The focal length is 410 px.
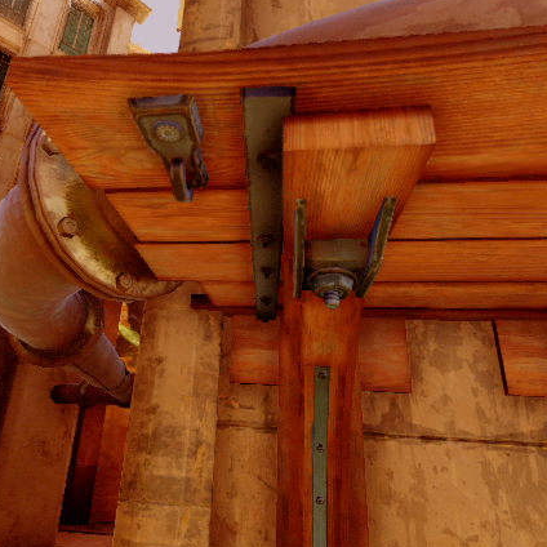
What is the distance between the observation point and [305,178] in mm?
695

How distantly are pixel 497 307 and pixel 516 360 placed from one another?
0.24m

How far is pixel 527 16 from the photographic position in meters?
0.82

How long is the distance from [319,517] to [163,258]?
935 millimetres

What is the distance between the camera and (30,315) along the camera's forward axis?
203 centimetres

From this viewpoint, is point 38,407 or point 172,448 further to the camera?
point 38,407

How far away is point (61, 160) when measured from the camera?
1171 mm

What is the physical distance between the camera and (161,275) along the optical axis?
1.35m

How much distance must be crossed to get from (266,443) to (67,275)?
0.98 meters

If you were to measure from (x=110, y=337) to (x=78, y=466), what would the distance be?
15.9ft

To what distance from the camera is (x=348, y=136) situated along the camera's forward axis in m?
0.63

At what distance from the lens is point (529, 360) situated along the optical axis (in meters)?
1.69

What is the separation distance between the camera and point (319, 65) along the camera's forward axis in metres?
0.60

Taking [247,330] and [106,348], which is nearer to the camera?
[247,330]

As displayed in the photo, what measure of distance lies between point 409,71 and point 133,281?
3.38 feet

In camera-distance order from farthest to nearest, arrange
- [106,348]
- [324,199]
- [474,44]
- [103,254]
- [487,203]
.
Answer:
[106,348] > [103,254] > [487,203] > [324,199] > [474,44]

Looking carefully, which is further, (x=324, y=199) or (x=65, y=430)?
(x=65, y=430)

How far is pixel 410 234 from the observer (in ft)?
3.51

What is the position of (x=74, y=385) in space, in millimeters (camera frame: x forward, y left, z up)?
(10272, 5270, -2937)

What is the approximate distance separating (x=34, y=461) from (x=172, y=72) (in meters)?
12.2

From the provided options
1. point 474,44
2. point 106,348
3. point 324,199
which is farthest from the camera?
point 106,348

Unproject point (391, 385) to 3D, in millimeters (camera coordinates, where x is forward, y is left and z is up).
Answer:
(1667, -441, -429)

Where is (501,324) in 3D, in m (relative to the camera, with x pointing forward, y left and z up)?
(1.75, -0.87, -0.20)
